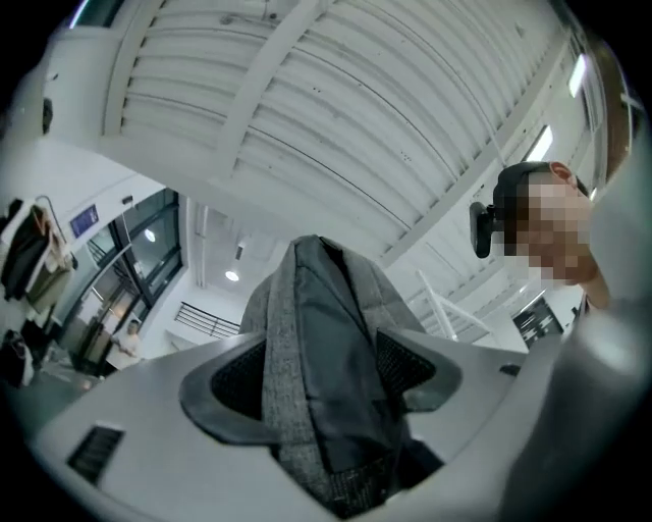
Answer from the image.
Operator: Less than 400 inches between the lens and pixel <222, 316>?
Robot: Yes.
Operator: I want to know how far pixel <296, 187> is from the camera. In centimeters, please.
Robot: 131.1 centimeters.
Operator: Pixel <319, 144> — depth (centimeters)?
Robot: 107.1 centimeters.
